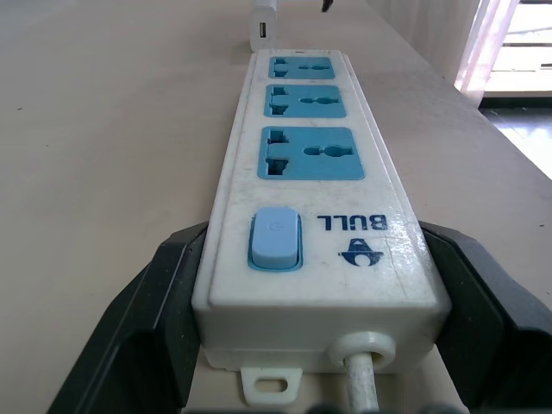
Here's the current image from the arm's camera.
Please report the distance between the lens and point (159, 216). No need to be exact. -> 5in
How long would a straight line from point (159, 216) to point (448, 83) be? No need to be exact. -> 9in
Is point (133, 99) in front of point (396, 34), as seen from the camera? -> Yes
